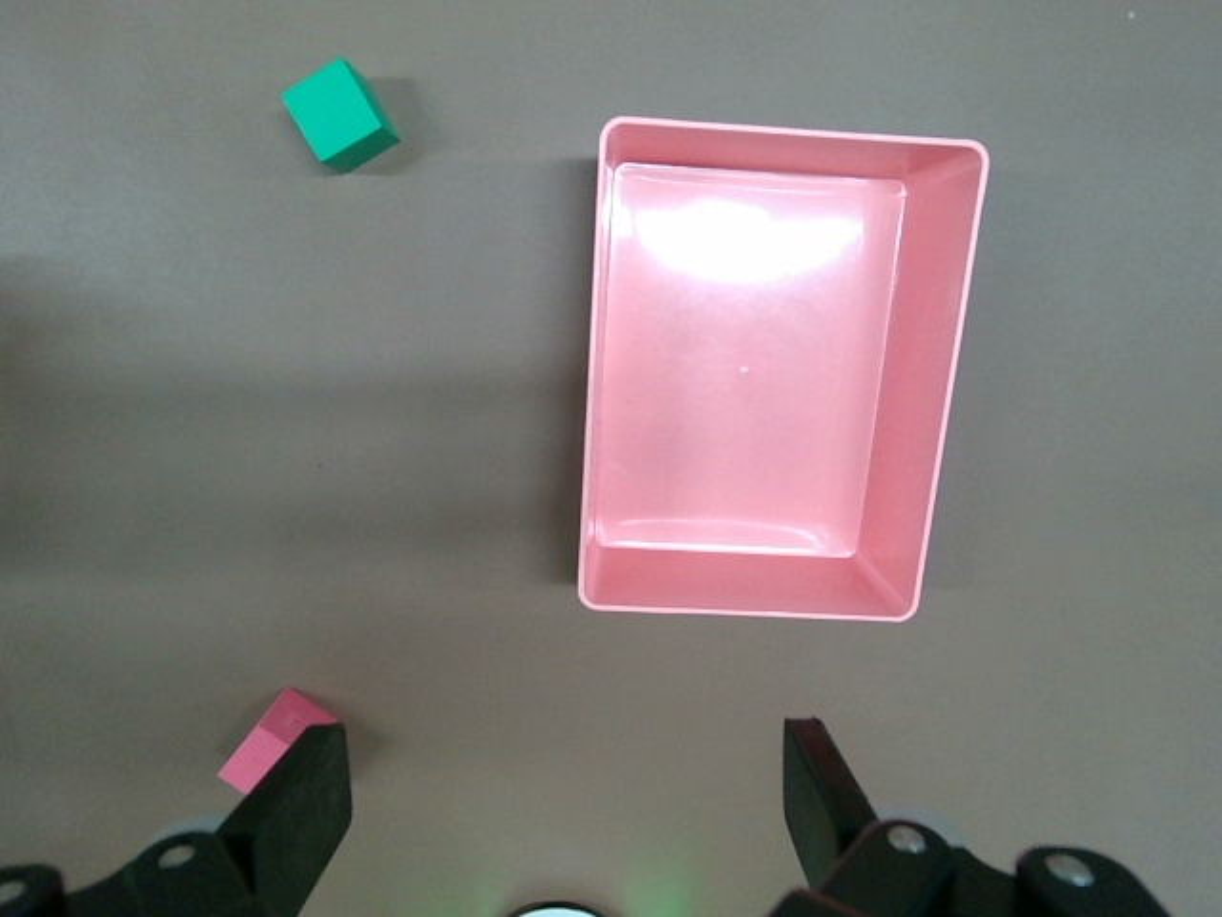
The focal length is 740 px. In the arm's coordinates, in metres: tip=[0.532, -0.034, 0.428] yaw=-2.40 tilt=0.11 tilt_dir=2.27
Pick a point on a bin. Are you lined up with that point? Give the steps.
Bin: pixel (946, 383)
Where the gripper would land: (597, 426)
Error right in the picture ≈ 0.236 m
Error up in the picture ≈ 0.034 m
Picture right, in the arm's axes = (cos(yaw), sin(yaw)) = (cos(-2.40), sin(-2.40)) = (-0.737, -0.675)
Picture up, in the arm's axes = (-sin(yaw), cos(yaw)) = (0.675, -0.737)
Move = error right × picture right + error up × picture up = 0.236 × (-0.737, -0.675) + 0.034 × (0.675, -0.737) = (-0.151, -0.184) m
Goal = tip + move = (0.532, -0.034) + (-0.151, -0.184) = (0.381, -0.218) m
Length of the move = √((-0.151)² + (-0.184)²) = 0.238 m
Lined up (within 0.02 m)? 0.238 ≥ 0.02, so no
